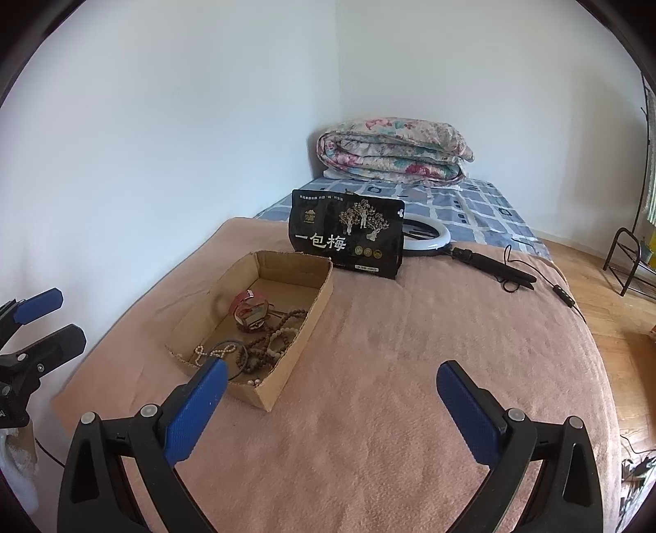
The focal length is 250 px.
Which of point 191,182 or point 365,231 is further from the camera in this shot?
point 191,182

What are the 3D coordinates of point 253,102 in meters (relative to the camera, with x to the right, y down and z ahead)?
(-0.260, -0.628, 0.672)

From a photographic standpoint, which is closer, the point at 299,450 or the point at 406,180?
the point at 299,450

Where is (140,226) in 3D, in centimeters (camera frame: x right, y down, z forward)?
(-42.8, -13.3, 44.3)

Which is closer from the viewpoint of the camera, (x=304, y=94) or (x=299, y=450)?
(x=299, y=450)

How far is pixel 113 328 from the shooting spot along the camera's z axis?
1.266ft

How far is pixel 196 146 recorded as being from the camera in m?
0.532

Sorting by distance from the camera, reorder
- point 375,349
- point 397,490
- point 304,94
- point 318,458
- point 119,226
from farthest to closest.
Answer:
point 304,94
point 119,226
point 375,349
point 318,458
point 397,490

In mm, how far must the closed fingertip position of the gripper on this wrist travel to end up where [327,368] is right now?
210

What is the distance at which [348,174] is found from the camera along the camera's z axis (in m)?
1.155

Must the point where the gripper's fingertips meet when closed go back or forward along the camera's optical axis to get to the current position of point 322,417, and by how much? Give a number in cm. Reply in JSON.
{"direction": "forward", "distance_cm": 13.9}

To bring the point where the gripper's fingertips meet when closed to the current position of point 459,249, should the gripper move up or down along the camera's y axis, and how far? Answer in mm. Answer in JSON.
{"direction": "up", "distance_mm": 119}

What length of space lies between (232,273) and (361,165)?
36.79 inches

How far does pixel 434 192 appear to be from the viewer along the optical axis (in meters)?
1.005

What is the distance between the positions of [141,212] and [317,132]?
1.038 meters

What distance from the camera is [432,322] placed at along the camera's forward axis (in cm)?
38.2

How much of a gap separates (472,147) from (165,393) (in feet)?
5.883

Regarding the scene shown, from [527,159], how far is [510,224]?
2.964 ft

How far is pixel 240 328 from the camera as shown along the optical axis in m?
0.385

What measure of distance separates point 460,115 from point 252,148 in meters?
1.268

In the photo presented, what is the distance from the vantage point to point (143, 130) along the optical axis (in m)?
0.366

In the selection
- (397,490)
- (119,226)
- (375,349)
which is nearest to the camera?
(397,490)

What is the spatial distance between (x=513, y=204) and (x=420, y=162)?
0.862 m

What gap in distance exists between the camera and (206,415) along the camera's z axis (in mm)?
83

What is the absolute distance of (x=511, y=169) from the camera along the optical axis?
3.903 ft

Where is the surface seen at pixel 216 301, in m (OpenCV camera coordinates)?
(-0.188, 0.027, 0.390)

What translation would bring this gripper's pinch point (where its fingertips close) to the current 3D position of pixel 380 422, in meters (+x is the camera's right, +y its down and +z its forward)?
(0.058, 0.122, 0.129)
